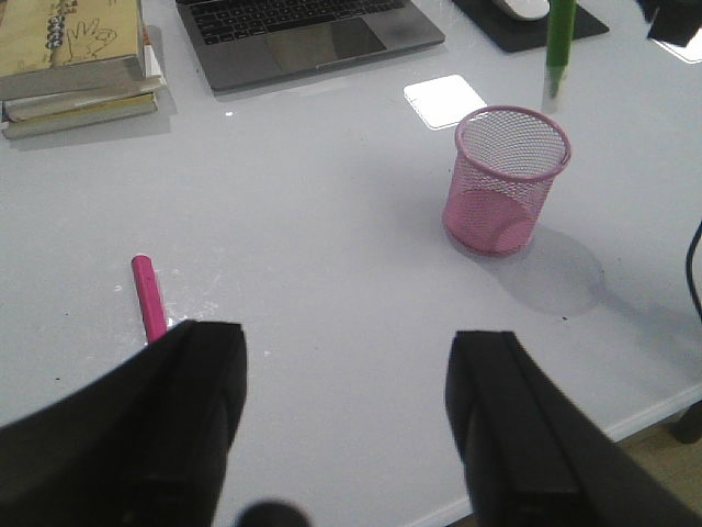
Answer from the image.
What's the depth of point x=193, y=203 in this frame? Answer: 50.9 cm.
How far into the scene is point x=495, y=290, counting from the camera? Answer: 45.0 cm.
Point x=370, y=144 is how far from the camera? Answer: 56.8 cm.
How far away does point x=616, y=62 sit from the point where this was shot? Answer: 67.3 cm.
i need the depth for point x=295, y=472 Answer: 35.6 cm.
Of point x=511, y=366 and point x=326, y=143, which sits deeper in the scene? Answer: Point x=326, y=143.
